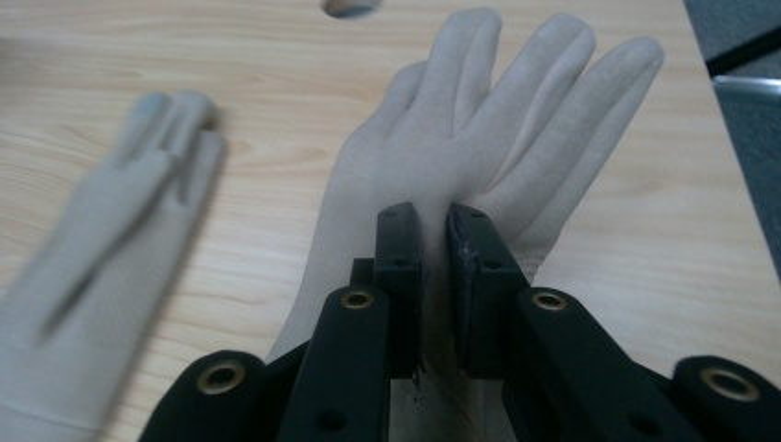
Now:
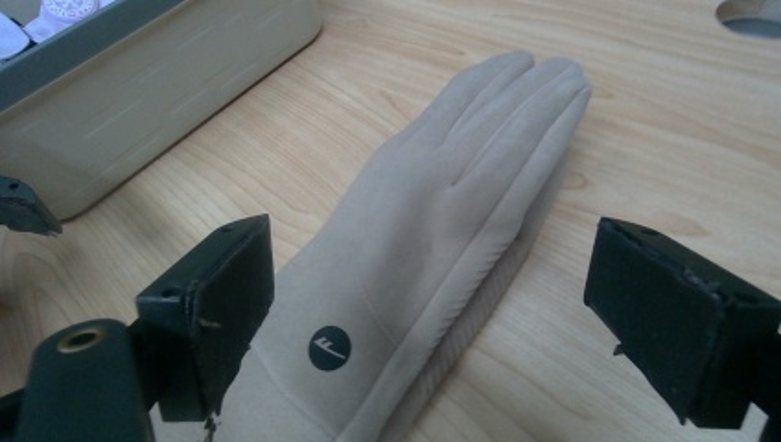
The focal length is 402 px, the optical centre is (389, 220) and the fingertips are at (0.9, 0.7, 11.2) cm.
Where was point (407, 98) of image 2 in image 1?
[92, 125]
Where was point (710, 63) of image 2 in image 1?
[322, 42]
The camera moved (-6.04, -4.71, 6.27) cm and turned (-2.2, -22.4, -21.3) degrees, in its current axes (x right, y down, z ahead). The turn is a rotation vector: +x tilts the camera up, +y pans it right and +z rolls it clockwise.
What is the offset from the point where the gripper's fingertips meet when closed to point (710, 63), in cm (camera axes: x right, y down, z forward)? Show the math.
In image 1: (322, 42)
Lens distortion: small
Without the rotation = (322, 42) rotated by (2.2, 22.4, 21.3) degrees = (556, 32)
Disparity in x = 556 − 710 = -154 px
Pixels from centre = 556 − 389 = 167 px
Depth = (focal length × move right − pixels from centre × move ahead) / disparity = (402 × (-6.04) − 167 × 6.27) / (-154) = (-2428.08 − 1047.09) / (-154) = -3475.17 / (-154) = 22.6 cm
Right of the camera ≈ 18.2 cm
Down from the camera ≈ -8.9 cm
From the fingertips = (right, down, depth) − fingertips = (18.2, -8.9, 22.6) − (0.9, 0.7, 11.2) = (17.3, -9.6, 11.4) cm
Between the fingers? no
